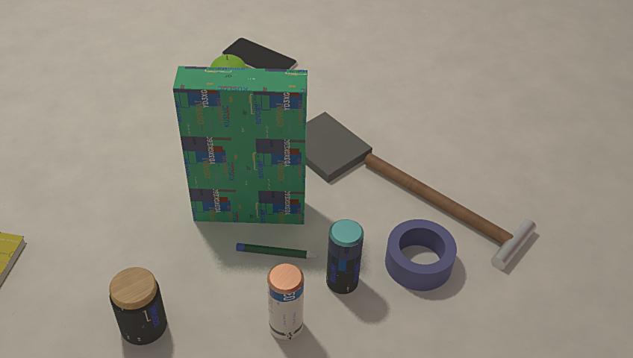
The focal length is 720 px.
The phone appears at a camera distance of 157.9 cm.
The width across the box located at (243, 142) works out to 19.5 cm.
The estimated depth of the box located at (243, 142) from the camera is 112.3 cm.
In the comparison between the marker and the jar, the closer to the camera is the jar.
